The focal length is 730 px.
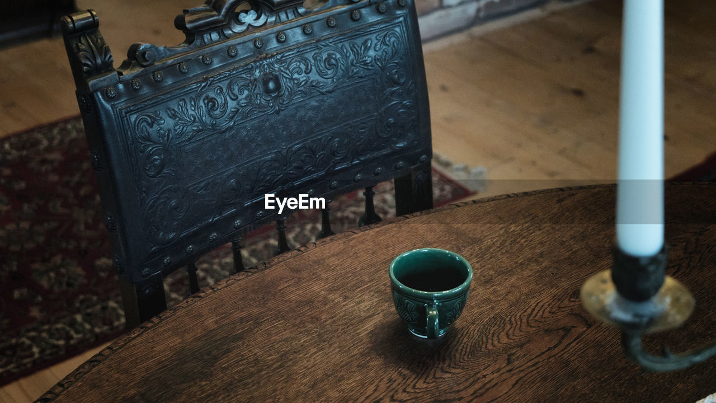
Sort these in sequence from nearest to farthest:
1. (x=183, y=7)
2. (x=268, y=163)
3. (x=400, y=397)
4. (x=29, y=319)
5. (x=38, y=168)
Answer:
(x=400, y=397) < (x=268, y=163) < (x=29, y=319) < (x=38, y=168) < (x=183, y=7)

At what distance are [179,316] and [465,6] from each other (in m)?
2.94

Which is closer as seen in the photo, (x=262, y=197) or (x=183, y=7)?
(x=262, y=197)

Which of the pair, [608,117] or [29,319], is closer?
[29,319]

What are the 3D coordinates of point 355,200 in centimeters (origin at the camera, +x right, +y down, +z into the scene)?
(-1, 0, 234)

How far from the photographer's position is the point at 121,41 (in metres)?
3.69

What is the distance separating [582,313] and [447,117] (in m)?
2.06

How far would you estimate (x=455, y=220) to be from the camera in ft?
3.16

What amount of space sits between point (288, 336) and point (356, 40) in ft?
1.60

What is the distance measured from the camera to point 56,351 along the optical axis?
5.87 feet

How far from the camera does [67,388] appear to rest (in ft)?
2.35

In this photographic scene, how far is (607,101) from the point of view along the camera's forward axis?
2.86 metres

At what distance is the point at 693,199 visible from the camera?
3.23ft

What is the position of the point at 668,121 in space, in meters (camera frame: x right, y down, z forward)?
(1.15, -0.29, 2.71)

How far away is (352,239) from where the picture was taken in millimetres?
940

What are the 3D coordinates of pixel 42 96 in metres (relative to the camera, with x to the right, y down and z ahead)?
(-1.35, -0.45, 3.14)

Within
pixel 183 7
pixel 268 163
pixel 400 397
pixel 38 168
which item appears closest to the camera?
pixel 400 397

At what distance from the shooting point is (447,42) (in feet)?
11.2

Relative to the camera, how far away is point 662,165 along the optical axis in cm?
32

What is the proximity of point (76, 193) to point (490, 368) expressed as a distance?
1984mm

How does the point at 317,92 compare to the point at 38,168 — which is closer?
the point at 317,92

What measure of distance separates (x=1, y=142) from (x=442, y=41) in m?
1.93

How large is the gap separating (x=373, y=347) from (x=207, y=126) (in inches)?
15.8
